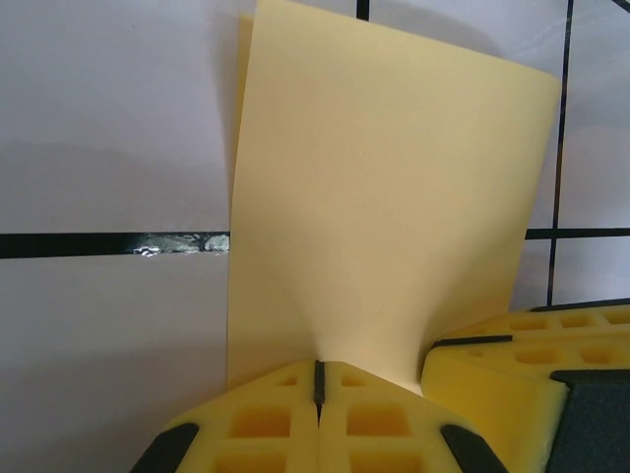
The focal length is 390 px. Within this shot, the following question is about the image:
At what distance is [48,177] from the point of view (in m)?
0.064

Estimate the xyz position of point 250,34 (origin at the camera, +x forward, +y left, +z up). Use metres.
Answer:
(0.080, 0.013, 0.042)

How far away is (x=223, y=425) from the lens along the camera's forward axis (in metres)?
0.065

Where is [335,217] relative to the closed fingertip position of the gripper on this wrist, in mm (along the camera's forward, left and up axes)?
(0, -4, 39)

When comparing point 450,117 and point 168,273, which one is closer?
point 168,273

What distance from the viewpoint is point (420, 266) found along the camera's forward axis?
11.1 centimetres

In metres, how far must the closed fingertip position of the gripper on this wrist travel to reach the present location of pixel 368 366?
0.018

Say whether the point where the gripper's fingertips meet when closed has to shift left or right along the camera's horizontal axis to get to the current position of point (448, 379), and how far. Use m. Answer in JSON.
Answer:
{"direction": "right", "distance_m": 0.035}

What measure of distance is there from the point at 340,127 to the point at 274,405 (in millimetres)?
62

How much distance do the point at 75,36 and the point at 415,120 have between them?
0.078 meters

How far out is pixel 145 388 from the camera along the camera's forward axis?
7.4 cm

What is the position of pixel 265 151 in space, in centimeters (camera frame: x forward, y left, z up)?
(8.3, 1.0, 1.9)

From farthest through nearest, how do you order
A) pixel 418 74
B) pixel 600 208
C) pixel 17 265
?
1. pixel 600 208
2. pixel 418 74
3. pixel 17 265

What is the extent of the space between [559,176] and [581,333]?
0.247 feet

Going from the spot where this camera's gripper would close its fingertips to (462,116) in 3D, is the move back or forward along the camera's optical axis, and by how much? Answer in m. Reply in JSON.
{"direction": "forward", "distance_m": 0.019}

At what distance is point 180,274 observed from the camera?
0.076 metres

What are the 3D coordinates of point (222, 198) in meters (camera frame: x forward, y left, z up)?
(0.080, 0.018, 0.008)

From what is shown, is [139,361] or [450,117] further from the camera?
[450,117]

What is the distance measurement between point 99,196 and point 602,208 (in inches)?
7.82

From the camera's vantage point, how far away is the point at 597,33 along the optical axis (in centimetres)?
15.7

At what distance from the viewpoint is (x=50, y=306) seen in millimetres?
65

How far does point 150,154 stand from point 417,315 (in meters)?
0.082

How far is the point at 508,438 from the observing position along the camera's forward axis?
87mm

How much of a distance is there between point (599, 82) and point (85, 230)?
7.75 inches

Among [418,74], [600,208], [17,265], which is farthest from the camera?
[600,208]

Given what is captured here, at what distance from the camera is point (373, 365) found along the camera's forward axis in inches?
4.16

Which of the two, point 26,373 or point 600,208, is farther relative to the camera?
point 600,208
